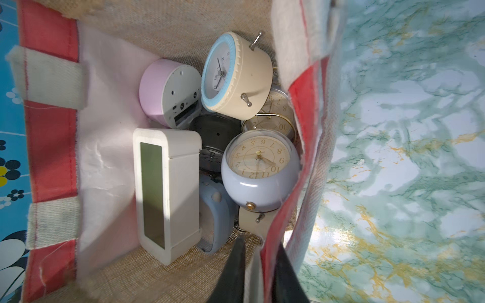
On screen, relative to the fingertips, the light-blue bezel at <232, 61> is higher.
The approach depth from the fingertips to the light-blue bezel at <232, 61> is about 5 inches.
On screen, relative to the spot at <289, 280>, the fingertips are higher.
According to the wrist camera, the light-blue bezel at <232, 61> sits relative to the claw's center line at 3 inches up.
